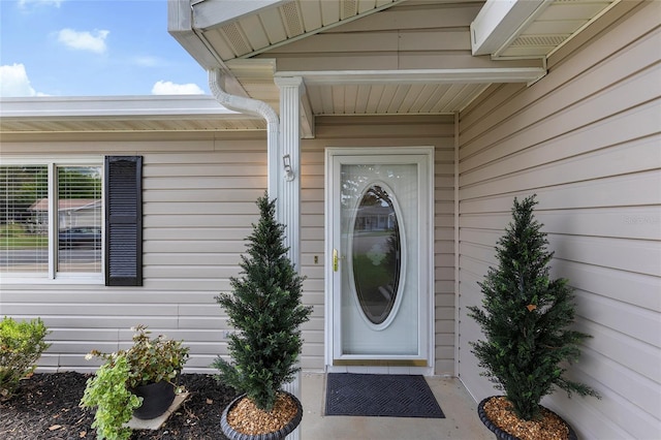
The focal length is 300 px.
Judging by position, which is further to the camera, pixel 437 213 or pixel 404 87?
pixel 437 213

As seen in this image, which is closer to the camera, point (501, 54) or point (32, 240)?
point (501, 54)

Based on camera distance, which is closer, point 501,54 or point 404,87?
point 501,54

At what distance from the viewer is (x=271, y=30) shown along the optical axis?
1.63 m

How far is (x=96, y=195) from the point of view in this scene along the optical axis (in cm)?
300

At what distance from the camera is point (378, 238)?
2.95m

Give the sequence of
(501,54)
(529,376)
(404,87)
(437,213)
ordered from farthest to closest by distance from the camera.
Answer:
1. (437,213)
2. (404,87)
3. (501,54)
4. (529,376)

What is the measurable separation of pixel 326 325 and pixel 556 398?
71.0 inches

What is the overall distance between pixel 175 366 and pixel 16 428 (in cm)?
113

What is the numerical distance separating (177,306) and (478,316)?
2.71 metres

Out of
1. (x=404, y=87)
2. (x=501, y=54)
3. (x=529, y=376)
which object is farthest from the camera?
(x=404, y=87)

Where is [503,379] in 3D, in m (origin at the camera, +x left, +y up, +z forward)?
(-0.88, -0.81, 1.52)

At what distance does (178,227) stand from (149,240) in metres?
0.31

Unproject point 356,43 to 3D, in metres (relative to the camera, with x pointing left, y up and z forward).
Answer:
(-0.16, 1.05, 1.78)

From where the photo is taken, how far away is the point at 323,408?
2.36m

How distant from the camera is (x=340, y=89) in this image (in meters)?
2.23

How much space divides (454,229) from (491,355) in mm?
1490

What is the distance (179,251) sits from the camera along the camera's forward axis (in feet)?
9.74

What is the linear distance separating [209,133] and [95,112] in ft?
2.97

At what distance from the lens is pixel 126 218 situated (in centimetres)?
293

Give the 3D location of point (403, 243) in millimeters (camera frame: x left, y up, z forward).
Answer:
(-716, -229, 2936)

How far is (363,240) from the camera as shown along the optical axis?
296 cm

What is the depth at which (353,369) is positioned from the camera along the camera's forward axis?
2900 millimetres
